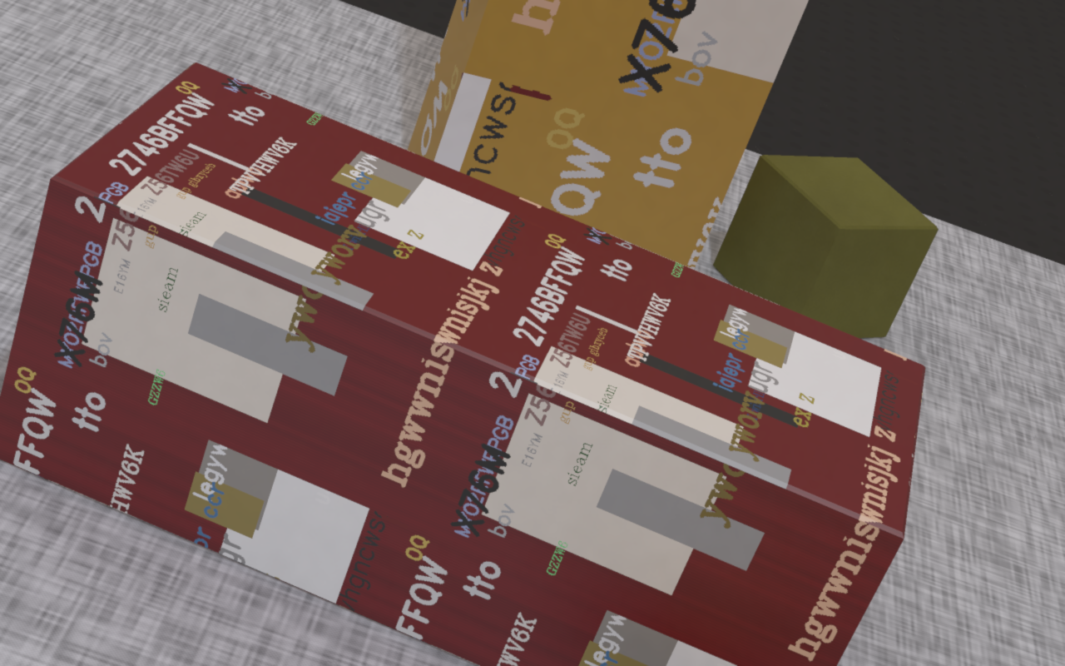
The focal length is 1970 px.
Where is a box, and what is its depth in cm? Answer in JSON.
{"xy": [448, 399], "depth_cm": 40.1}
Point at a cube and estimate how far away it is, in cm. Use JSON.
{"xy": [826, 242], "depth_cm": 59.1}
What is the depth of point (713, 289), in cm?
45.5
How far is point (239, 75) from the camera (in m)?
0.640
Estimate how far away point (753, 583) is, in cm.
40.3
